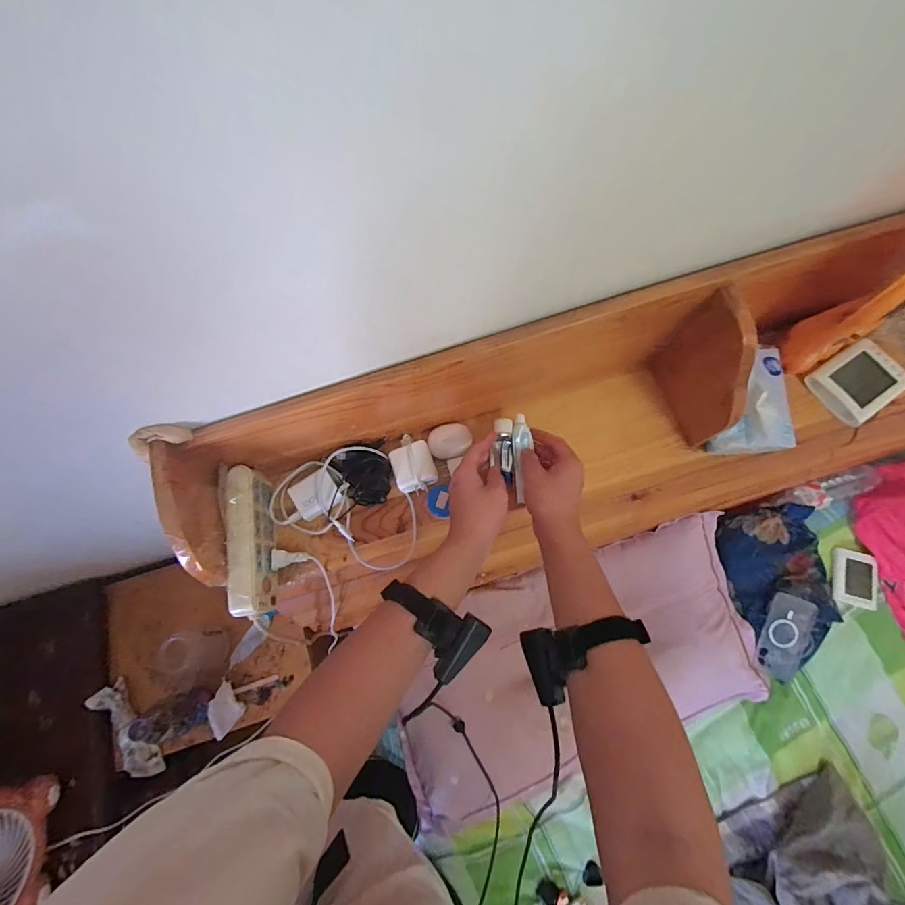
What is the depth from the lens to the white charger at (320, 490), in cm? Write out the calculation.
Opposite edges: (292, 518), (343, 488)
Real span across the line of sight ≈ 7.8 cm
Apparent span = √((343 − 292)² + (518 − 488)²) = 59 px
Focal length ≈ 430 px
Depth = focal length × real span / apparent span = 430 × 7.8 / 59 = 56.8 cm
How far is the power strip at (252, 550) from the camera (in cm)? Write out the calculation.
Opposite edges: (247, 466), (252, 618)
Real span across the line of sight ≈ 18.6 cm
Apparent span = √((252 − 247)² + (618 − 466)²) = 152 px
Depth = focal length × real span / apparent span = 430 × 18.6 / 152 = 52.6 cm
